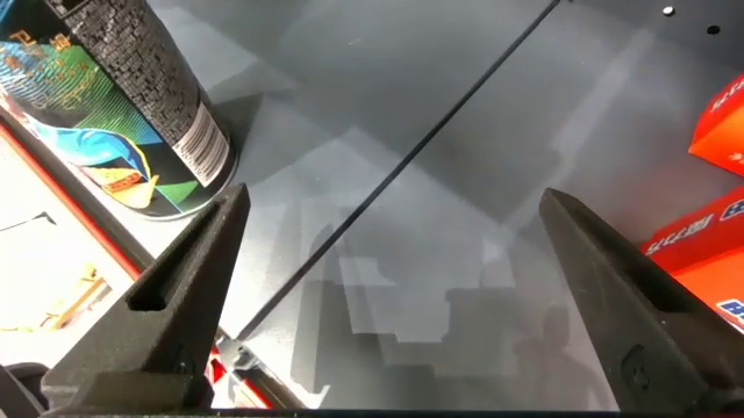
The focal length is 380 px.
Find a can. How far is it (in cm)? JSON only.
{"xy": [101, 92], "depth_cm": 12.7}
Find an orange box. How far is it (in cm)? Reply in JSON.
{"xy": [716, 145], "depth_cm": 20.1}
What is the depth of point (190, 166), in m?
0.179
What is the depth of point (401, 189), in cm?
20.7
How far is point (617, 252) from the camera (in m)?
0.090
